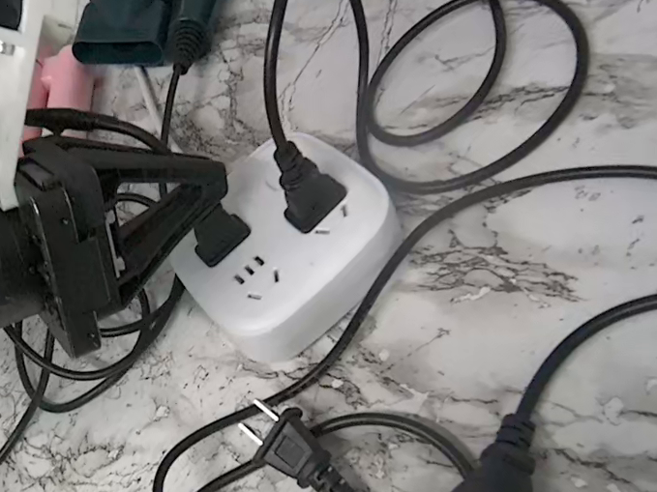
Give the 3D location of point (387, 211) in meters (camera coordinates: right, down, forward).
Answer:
(0.023, -0.013, 0.319)

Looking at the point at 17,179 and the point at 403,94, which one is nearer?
the point at 17,179

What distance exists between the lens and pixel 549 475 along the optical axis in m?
0.261

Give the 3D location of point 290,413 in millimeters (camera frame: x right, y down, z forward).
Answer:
(-17, 67, 278)

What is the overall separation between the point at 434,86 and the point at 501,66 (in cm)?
3.2

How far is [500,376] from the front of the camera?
0.947 feet

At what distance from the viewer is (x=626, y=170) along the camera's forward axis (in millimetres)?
323

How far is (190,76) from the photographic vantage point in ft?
1.611

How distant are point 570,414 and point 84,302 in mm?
189

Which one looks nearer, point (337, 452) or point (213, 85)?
point (337, 452)

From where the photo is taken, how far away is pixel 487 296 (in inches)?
12.31

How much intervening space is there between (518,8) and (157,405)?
0.907ft

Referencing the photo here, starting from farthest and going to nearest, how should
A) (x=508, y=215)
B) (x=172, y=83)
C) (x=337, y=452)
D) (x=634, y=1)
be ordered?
(x=172, y=83)
(x=634, y=1)
(x=508, y=215)
(x=337, y=452)

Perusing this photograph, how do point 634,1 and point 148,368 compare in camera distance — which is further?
point 634,1

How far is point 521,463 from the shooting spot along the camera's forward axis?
0.828 ft

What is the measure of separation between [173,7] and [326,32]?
0.132 meters

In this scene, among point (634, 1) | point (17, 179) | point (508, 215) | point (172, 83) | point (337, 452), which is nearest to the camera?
point (17, 179)

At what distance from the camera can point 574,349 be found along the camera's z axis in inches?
11.20

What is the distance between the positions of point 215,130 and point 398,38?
0.396 feet

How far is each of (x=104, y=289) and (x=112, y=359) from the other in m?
0.139

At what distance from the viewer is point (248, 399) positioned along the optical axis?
32.0 cm

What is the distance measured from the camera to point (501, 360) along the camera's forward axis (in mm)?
293

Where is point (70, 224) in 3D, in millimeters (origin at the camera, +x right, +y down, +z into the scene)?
(-94, -8, 227)
